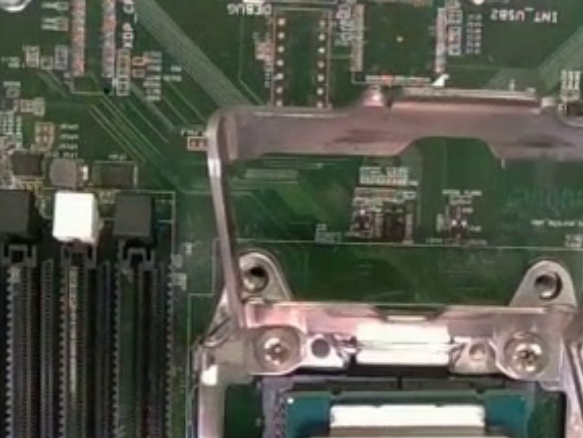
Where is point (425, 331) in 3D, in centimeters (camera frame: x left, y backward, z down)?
(-2.6, -15.3, 2.1)

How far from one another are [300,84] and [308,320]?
45 mm

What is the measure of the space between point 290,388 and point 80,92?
0.068m

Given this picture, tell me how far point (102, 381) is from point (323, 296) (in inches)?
1.77

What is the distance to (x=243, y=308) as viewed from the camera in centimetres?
15.4

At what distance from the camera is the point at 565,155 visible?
151 mm

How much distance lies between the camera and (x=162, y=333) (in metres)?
0.156

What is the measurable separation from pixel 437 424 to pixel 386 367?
14 millimetres

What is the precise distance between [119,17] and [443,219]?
2.85 inches

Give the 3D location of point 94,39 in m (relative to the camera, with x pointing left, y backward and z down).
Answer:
(0.037, -0.153, -0.034)

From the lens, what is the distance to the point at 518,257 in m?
0.154

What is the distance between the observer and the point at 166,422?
15.9cm

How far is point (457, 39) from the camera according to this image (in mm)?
150

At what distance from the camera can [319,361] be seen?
15.3 centimetres

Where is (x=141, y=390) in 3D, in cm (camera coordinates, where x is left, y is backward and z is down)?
(2.8, -15.8, 3.3)

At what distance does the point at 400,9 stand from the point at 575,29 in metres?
0.034

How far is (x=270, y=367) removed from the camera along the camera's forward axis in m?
0.154

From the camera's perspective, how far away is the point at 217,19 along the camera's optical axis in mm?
152
